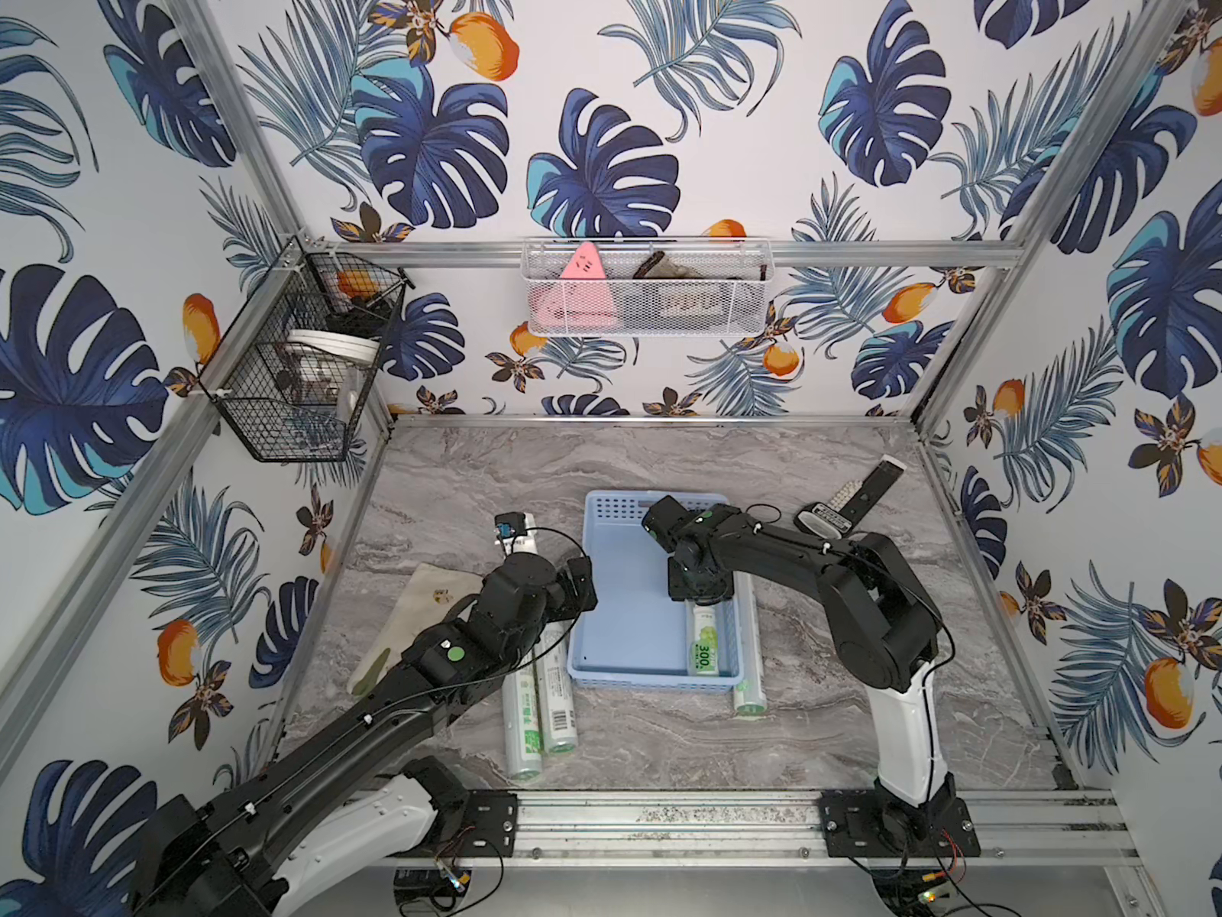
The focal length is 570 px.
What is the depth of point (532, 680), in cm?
85.7
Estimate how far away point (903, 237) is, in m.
0.958
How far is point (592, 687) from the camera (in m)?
0.869
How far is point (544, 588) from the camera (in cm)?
58.0
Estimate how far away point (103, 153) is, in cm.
59.4
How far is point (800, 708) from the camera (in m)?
0.865
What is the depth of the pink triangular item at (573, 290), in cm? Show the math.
Edge pixels: (573, 251), (573, 328)
Actual span ≈ 11.7 cm
Apparent span = 328 − 251 = 77 px
Depth = focal length × actual span ÷ apparent span = 570 × 11.7 ÷ 77 = 86.6 cm
